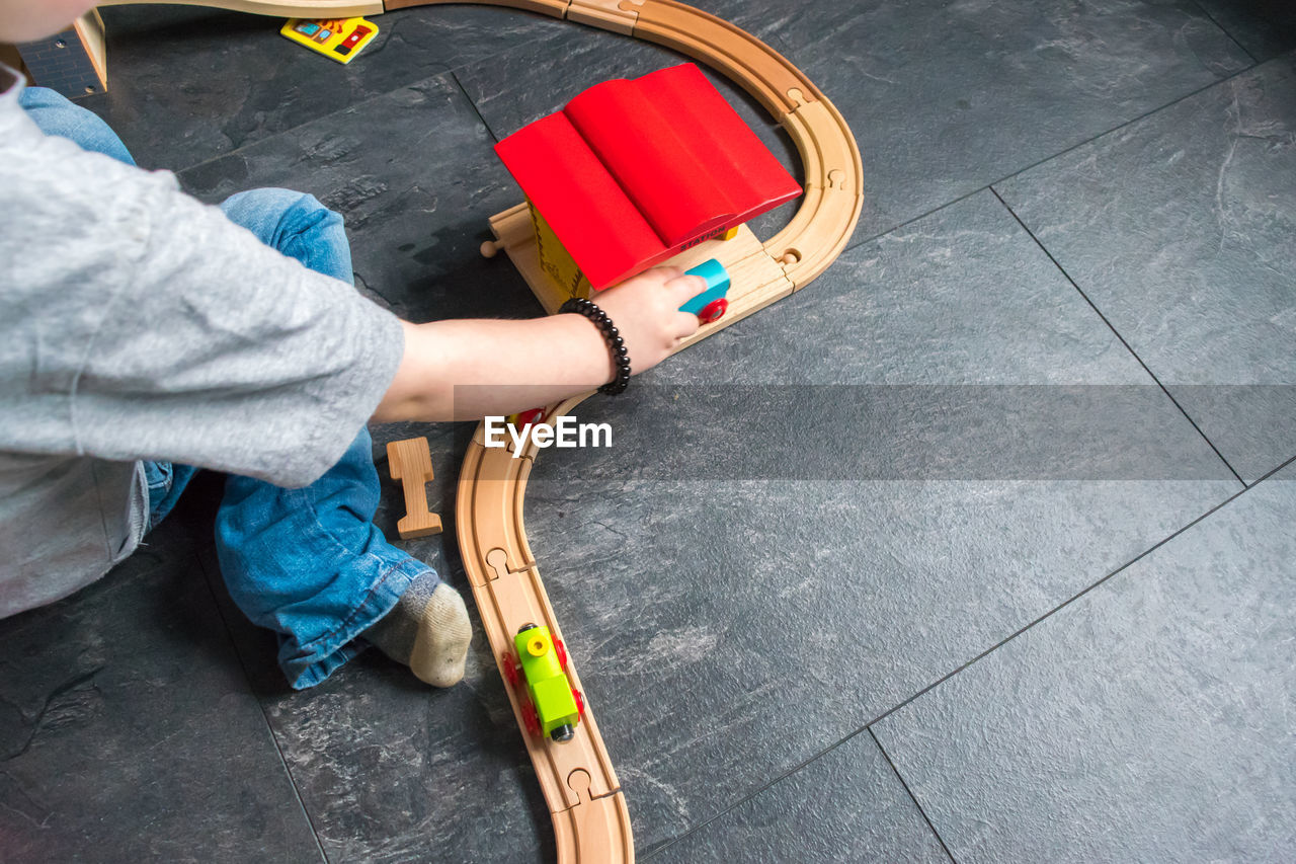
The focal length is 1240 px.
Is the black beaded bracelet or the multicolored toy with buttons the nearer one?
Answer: the black beaded bracelet
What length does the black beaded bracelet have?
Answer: Around 5.1 centimetres long.
